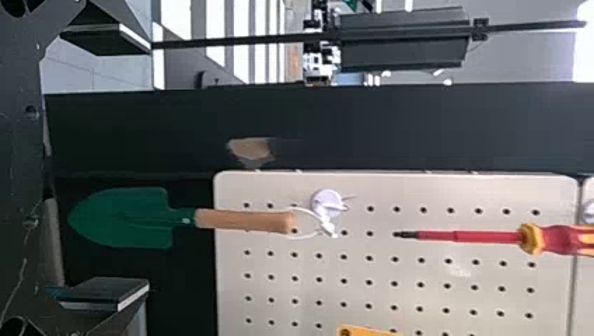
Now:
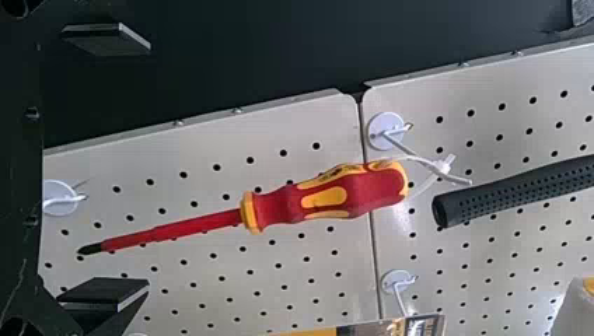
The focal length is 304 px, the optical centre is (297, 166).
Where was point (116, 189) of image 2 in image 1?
[371, 208]
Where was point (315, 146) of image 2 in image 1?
[535, 212]
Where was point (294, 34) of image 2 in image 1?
[528, 127]
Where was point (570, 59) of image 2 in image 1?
out of view
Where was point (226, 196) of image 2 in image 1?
hidden
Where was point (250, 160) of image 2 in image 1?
[478, 210]
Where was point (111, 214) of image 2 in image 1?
[357, 227]
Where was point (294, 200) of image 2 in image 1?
[573, 236]
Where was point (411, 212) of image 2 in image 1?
out of view
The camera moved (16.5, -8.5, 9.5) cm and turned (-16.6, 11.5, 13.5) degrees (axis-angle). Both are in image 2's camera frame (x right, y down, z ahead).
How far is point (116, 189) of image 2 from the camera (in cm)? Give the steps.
In image 1: (371, 208)
Lens distortion: small
Without the rotation = (371, 208) rotated by (16.6, -11.5, -13.5) degrees = (306, 109)
Disparity in x = 306 − 116 = 190 px
Pixels from centre = 306 − 297 = 9 px
Depth = (focal length × move right − pixels from centre × move ahead) ÷ disparity = (304 × 16.5 − 9 × 9.5) ÷ 190 = (5016 − 85.5) ÷ 190 = 4930.5 ÷ 190 = 25.9 cm
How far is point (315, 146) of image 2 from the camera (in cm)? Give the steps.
In image 1: (535, 212)
Lens distortion: small
Without the rotation = (535, 212) rotated by (16.6, -11.5, -13.5) degrees = (447, 79)
Disparity in x = 447 − 315 = 132 px
Pixels from centre = 447 − 297 = 150 px
Depth = (focal length × move right − pixels from centre × move ahead) ÷ disparity = (304 × 16.5 − 150 × 9.5) ÷ 132 = (5016 − 1425) ÷ 132 = 3591 ÷ 132 = 27.2 cm
